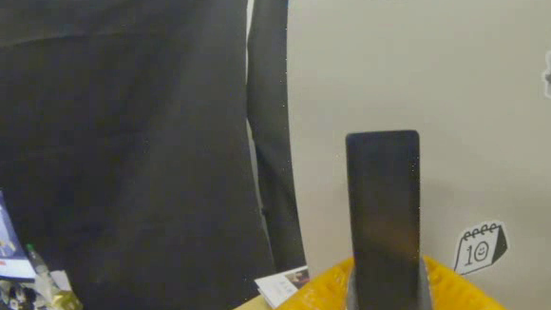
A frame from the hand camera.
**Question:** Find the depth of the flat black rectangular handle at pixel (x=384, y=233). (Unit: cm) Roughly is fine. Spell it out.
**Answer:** Twelve centimetres

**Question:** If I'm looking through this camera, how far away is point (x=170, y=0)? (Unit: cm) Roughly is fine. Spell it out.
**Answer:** Ninety-seven centimetres

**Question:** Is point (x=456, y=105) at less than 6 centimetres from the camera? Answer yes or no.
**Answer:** No

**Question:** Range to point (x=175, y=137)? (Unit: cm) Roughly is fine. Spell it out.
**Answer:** One hundred six centimetres

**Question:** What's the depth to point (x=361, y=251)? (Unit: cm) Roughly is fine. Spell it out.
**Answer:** Thirteen centimetres

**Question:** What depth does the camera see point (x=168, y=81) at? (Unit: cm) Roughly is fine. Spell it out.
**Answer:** One hundred two centimetres

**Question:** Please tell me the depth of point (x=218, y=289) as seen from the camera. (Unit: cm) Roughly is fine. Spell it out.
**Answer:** One hundred fourteen centimetres

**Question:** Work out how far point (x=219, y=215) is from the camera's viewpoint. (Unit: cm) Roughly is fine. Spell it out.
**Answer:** One hundred sixteen centimetres

